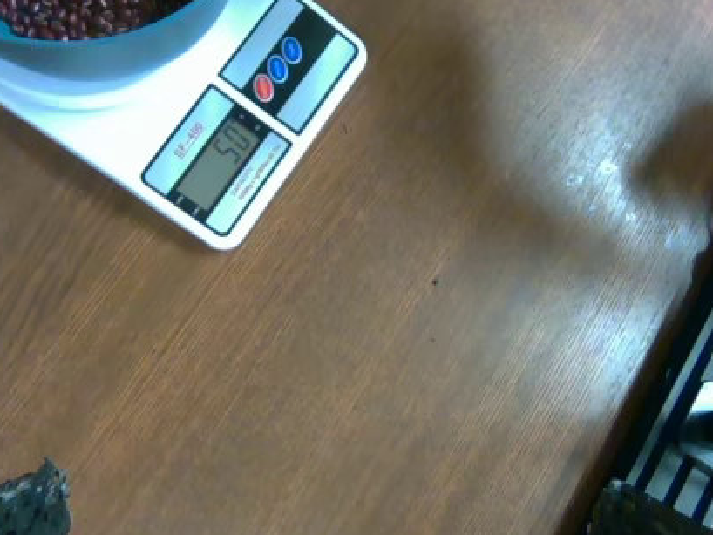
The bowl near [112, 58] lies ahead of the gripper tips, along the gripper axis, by 20.1 cm.
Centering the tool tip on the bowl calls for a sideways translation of 10.0 cm left.
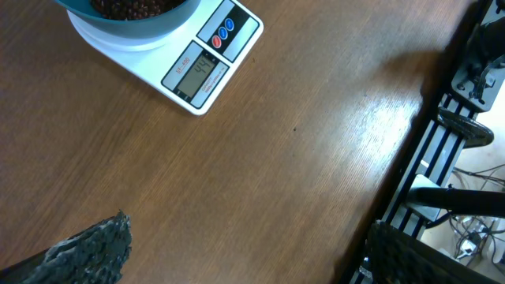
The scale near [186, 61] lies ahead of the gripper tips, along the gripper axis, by 24.9 cm.
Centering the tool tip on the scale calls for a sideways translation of 8.0 cm left.
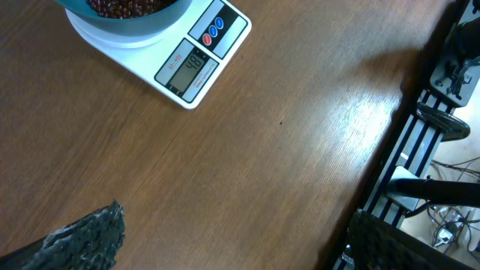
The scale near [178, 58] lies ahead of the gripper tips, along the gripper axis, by 24.9 cm.
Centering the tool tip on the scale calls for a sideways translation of 7.8 cm left.
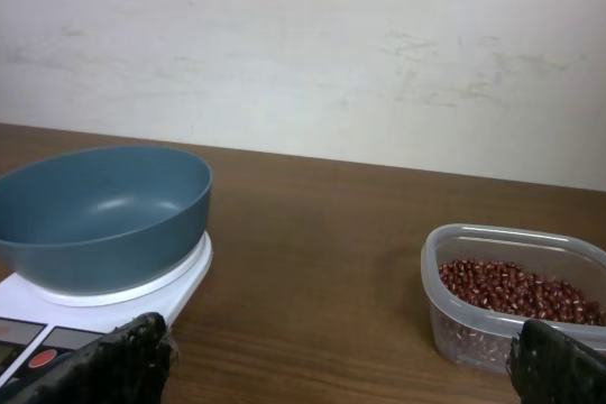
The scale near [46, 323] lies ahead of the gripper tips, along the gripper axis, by 13.4 cm.
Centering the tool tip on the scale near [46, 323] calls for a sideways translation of 22.5 cm left.
